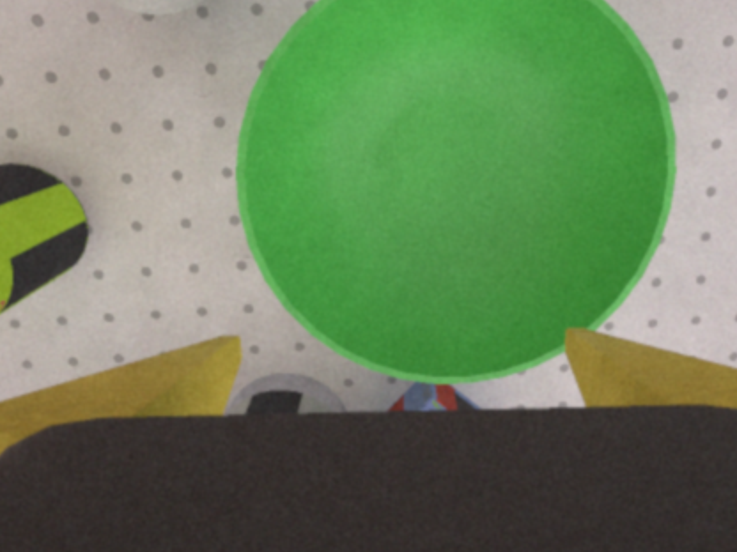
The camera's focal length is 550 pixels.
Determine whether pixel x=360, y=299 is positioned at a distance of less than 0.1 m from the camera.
Nope.
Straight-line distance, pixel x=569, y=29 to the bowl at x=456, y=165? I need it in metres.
I get 0.072 m.
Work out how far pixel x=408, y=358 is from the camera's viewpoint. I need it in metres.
About 0.223 m from the camera.
